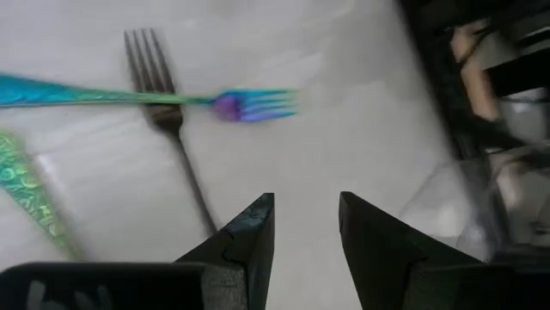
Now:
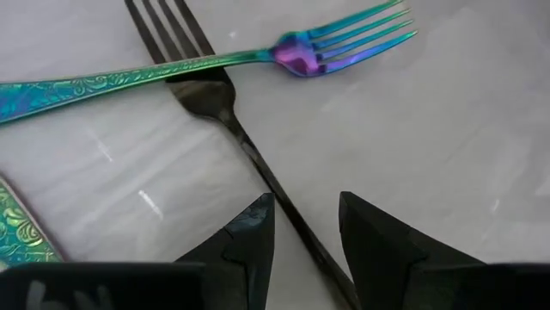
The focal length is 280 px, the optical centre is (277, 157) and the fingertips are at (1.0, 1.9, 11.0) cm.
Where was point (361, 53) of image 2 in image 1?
[267, 115]
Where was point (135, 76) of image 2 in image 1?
[121, 96]
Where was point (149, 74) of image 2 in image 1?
[130, 97]
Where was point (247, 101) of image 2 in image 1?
[191, 129]
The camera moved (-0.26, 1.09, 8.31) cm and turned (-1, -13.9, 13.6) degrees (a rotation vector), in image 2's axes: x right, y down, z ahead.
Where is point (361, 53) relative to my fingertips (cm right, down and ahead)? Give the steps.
In image 1: (267, 115)
Lens distortion: small
Without the rotation = (267, 115) rotated by (1, 13.9, -13.6) degrees = (325, 105)
Parallax in y = 105 - 53 = 52 px
Pixels from centre = 105 - 157 = -52 px
Depth = (focal length × move down - pixels from centre × move ahead) / parallax = (280 × 1.09 - (-52) × 8.31) / 52 = (305.2 - (-432.12)) / 52 = 737.32 / 52 = 14.2 cm
Right of the camera = (x - centre x) × depth / focal length = (361 - 277) × 14.2 / 280 = 4.3 cm
Down from the camera = (y - centre y) × depth / focal length = (53 - 157) × 14.2 / 280 = -5.3 cm
From the fingertips = (right, down, depth) - fingertips = (4.3, -5.3, 14.2) - (1.0, 1.9, 11.0) = (3.3, -7.2, 3.2) cm
Is that point where the fingertips would close? no
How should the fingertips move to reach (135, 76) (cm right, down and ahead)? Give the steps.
In image 1: (121, 96)
Lens distortion: small
Without the rotation = (121, 96) rotated by (1, 13.9, -13.6) degrees = (191, 124)
Parallax in x = 191 - 135 = 56 px
Pixels from centre = 191 - 277 = -86 px
Depth = (focal length × move right - pixels from centre × move ahead) / parallax = (280 × (-0.26) - (-86) × 8.31) / 56 = (-72.8 - (-714.66)) / 56 = 641.86 / 56 = 11.5 cm
Right of the camera = (x - centre x) × depth / focal length = (135 - 277) × 11.5 / 280 = -5.8 cm
Down from the camera = (y - centre y) × depth / focal length = (76 - 157) × 11.5 / 280 = -3.3 cm
From the fingertips = (right, down, depth) - fingertips = (-5.8, -3.3, 11.5) - (1.0, 1.9, 11.0) = (-6.8, -5.2, 0.5) cm
Is that point where the fingertips would close? no
